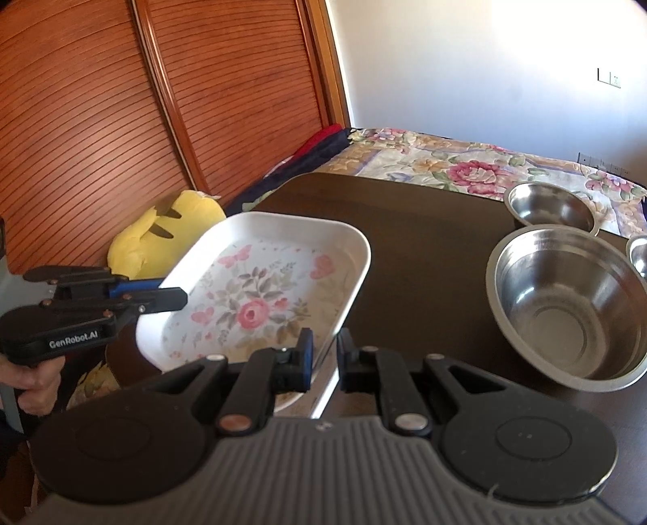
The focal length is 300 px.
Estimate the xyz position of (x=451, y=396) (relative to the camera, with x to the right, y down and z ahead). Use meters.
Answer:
(0.030, 0.032, 0.063)

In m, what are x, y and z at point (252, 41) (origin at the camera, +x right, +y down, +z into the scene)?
(-0.259, -0.786, 0.807)

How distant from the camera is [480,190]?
0.85 m

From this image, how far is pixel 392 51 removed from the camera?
1599mm

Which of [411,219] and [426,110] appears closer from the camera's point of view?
[411,219]

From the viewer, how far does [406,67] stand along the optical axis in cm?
163.2

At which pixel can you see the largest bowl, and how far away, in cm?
(566,306), 21.7 cm

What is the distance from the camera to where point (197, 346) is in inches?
6.32

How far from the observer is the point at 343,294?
0.17m

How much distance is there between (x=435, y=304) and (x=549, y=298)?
0.391 feet

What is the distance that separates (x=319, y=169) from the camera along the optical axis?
3.462 feet

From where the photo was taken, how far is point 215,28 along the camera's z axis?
0.68 metres

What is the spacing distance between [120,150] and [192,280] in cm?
72.6

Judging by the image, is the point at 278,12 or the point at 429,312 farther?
the point at 278,12

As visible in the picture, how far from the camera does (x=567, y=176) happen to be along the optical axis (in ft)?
2.72

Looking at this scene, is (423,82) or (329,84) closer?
(329,84)

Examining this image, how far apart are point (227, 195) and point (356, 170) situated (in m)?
0.46

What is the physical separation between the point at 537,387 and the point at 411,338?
0.12 meters
